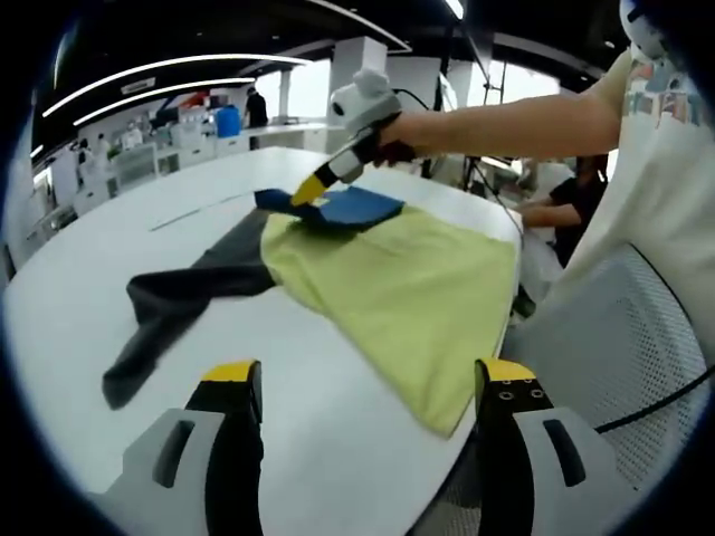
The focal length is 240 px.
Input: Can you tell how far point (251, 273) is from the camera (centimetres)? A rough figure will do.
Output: 25 cm, roughly.
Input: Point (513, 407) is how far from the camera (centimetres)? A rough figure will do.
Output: 6 cm from the camera.
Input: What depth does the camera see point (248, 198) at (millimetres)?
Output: About 457 mm from the camera.
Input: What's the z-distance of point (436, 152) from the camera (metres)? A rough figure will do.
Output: Estimated at 0.26 m.
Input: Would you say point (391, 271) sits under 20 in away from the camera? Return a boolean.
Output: True
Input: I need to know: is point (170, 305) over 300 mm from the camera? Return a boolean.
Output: False
